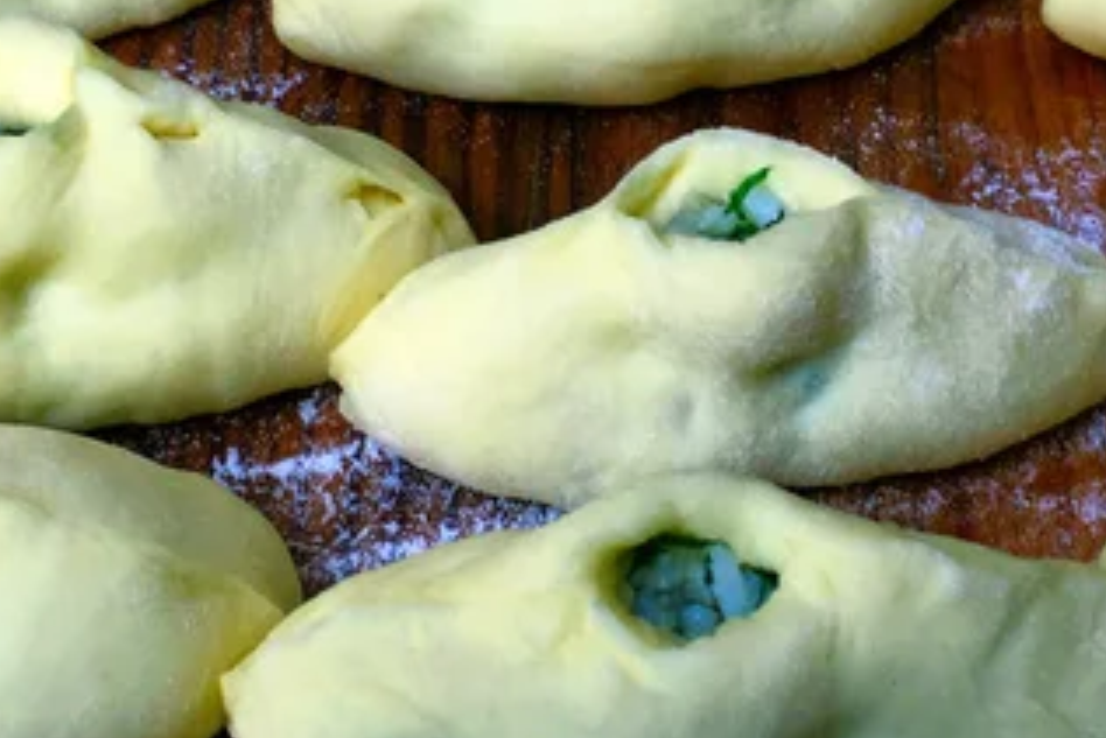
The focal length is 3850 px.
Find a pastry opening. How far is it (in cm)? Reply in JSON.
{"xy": [691, 585], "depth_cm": 43.9}
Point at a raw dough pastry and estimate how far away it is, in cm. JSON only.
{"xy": [12, 246], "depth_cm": 48.3}
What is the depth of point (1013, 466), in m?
0.49
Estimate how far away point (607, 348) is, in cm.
47.7
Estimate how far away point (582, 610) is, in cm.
42.8
